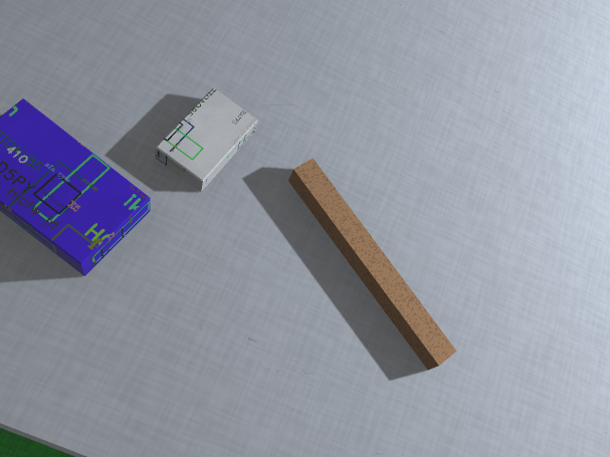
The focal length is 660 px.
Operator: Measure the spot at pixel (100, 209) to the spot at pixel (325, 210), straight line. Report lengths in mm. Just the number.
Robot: 128
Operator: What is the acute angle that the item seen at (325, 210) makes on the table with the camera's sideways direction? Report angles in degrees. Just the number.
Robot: 53
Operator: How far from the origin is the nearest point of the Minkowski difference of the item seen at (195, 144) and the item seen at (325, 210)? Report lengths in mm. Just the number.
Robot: 37
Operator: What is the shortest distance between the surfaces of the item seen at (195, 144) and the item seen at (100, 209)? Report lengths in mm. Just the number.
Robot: 28
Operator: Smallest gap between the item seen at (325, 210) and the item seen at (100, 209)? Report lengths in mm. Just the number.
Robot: 88
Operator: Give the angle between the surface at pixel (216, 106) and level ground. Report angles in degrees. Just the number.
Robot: 0
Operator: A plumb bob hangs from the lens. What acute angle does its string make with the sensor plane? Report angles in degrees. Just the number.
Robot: 66
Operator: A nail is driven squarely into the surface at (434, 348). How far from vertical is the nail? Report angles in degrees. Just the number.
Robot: 1
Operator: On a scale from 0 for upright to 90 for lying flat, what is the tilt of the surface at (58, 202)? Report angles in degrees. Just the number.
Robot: 90
